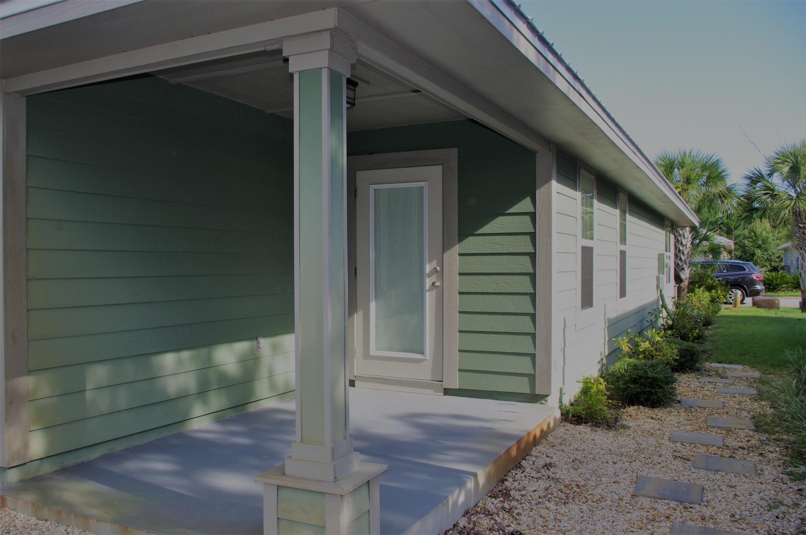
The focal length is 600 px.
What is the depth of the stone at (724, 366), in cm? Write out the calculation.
Edge pixels: (710, 364), (743, 367)
Physical size ≈ 46.0 cm
Apparent size = sqrt((743 - 710)^2 + (367 - 364)^2) = 33 px
Depth = focal length * physical size / apparent size = 600 * 46.0 / 33 = 836.4 cm
